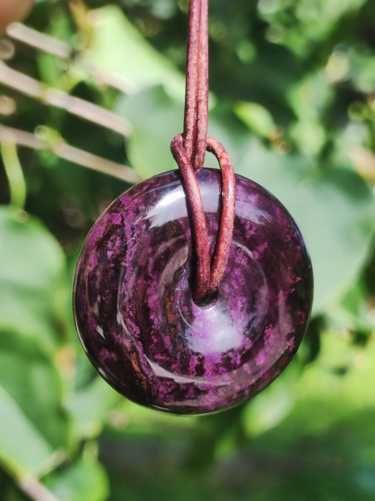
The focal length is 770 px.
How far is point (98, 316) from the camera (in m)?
0.128
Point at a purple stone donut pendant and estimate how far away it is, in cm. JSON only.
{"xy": [165, 311], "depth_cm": 12.7}
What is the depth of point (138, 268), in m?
0.126
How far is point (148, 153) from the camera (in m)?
0.188
